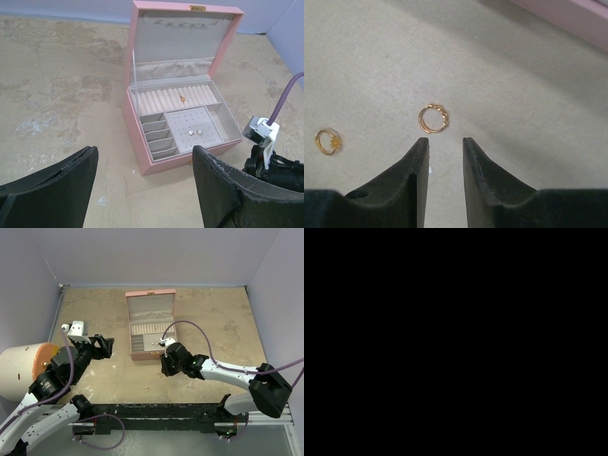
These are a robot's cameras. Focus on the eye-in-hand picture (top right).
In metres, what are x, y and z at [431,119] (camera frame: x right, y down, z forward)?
(-0.018, 0.004, 0.193)

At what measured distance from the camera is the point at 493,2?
166mm

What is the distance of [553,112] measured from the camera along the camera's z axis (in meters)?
0.174

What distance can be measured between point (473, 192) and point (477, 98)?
9.3cm

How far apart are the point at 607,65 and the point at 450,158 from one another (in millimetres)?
116

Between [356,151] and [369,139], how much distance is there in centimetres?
1.7

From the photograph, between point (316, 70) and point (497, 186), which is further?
point (316, 70)

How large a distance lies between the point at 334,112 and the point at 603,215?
0.209 metres

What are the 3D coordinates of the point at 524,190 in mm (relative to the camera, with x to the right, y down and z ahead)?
(19, 22, 78)

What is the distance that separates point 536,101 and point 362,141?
132 mm

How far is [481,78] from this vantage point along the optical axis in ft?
0.586

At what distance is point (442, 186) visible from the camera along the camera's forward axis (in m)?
0.204

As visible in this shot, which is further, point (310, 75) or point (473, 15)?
point (310, 75)

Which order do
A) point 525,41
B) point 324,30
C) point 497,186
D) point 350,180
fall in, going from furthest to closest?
point 350,180, point 324,30, point 525,41, point 497,186

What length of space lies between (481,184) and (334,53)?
0.536 ft

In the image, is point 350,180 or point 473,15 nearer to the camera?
point 473,15

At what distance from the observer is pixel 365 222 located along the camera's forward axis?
0.047 m

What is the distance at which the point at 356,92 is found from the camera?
0.200 metres

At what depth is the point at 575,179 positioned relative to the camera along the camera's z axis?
181 mm

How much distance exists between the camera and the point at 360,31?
0.618ft

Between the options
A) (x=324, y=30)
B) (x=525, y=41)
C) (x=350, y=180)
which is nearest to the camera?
(x=525, y=41)

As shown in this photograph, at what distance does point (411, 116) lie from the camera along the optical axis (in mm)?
196

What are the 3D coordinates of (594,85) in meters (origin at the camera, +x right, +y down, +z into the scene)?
(0.083, -0.017, 0.165)
